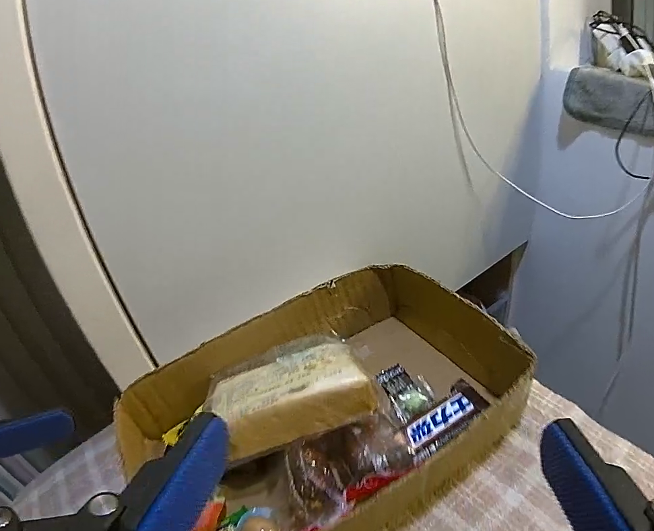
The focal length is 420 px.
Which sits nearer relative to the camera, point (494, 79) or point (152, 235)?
point (152, 235)

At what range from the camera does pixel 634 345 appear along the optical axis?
1.848 ft

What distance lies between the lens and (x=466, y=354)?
0.306 meters

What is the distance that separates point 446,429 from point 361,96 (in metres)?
0.307

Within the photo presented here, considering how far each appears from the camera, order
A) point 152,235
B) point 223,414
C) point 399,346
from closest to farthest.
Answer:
1. point 223,414
2. point 152,235
3. point 399,346

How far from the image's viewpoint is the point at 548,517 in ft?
0.650

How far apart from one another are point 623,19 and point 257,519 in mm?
1337

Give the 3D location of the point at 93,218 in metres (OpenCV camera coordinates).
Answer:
(-0.179, -0.039, 0.279)

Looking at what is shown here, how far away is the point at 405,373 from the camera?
306mm

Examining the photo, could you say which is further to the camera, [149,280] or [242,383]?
[149,280]

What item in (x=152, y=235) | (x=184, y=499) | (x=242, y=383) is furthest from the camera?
(x=152, y=235)

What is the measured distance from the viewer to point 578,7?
1.682 feet

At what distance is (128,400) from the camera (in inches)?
10.77

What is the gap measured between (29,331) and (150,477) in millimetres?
425

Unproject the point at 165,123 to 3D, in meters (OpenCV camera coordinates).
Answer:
(-0.125, -0.109, 0.288)

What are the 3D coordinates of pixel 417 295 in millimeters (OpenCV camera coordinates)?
(76, 25, 345)

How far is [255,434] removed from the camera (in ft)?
0.778

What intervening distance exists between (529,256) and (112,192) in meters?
0.690

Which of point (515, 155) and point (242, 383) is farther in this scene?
point (515, 155)

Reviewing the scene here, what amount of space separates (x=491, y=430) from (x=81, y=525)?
0.235 meters

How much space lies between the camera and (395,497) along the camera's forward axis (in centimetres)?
19.3

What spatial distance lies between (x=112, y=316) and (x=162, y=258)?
6.4cm

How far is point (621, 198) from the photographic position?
0.508 m
